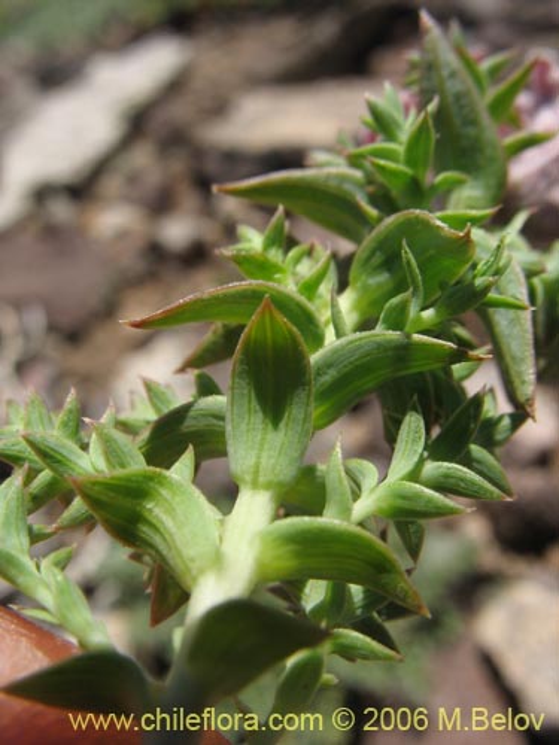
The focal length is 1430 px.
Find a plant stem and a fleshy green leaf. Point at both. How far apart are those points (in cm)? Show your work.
Plant stem: at (222, 583), depth ≈ 10.4 cm
Fleshy green leaf: at (239, 309), depth ≈ 11.8 cm
Offset in the image plane ≈ 2.1 cm
Depth offset = 11.8 − 10.4 = 1.4 cm
Total distance = √(offset in the image plane² + depth offset²) = √(2.1² + 1.4²) = 2.5 cm
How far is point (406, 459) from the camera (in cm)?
11.3
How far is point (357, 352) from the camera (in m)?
0.113
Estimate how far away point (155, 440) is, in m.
0.117
